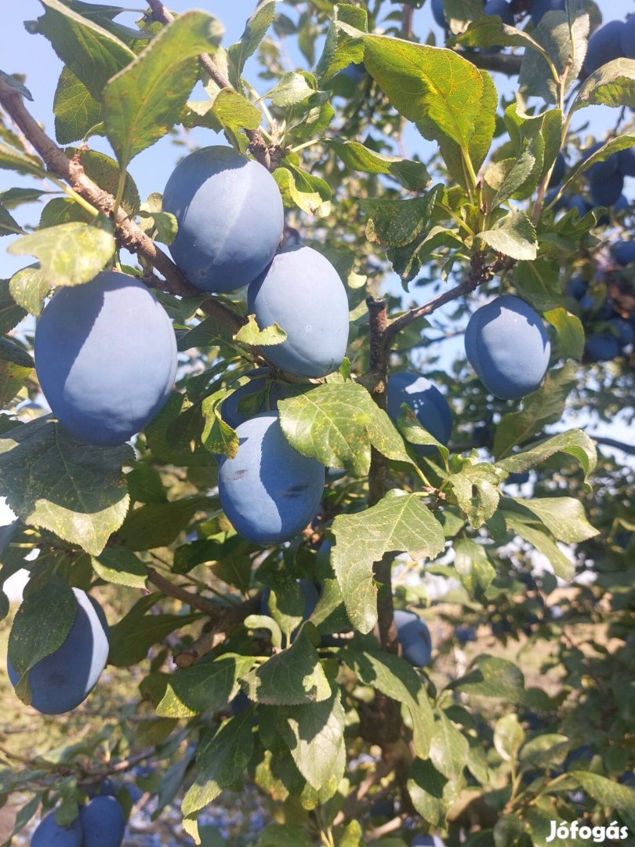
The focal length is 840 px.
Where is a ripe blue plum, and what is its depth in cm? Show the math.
Pixel: (106, 358)
Edges: (104, 444), (106, 271)
Size in the image = sqrt((106 - 104)^2 + (444 - 271)^2) = 173 px
Real size: about 5.5 cm
Depth = focal length * real size / size in the image = 840 * 5.5 / 173 = 26.7 cm
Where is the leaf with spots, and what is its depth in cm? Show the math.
Pixel: (375, 542)
Edges: (342, 598), (419, 498)
Size in the image = sqrt((419 - 342)^2 + (598 - 498)^2) = 126 px
Real size: about 4.4 cm
Depth = focal length * real size / size in the image = 840 * 4.4 / 126 = 29.3 cm
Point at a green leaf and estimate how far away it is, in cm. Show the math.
Pixel: (157, 85)
Edges: (113, 147), (205, 13)
Size in the image = sqrt((205 - 113)^2 + (147 - 13)^2) = 163 px
Real size: about 4.8 cm
Depth = focal length * real size / size in the image = 840 * 4.8 / 163 = 24.7 cm
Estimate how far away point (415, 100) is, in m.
0.33
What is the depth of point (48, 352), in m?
0.27
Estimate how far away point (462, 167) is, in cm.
35.5
